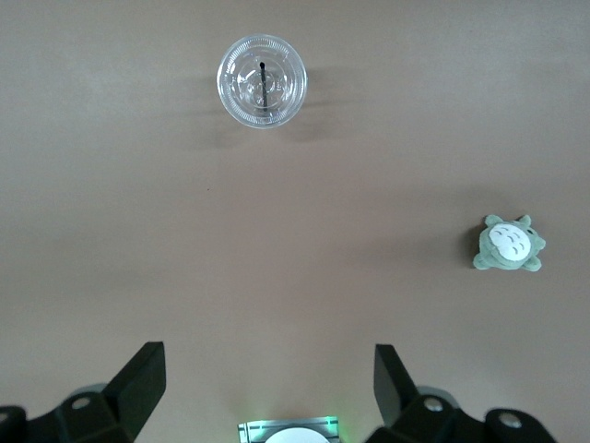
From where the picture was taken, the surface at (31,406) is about 26.2 inches away.
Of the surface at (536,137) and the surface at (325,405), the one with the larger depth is the surface at (325,405).
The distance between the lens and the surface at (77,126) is 21.0 inches.
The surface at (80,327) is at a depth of 24.6 inches.
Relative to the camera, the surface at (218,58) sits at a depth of 20.3 inches.
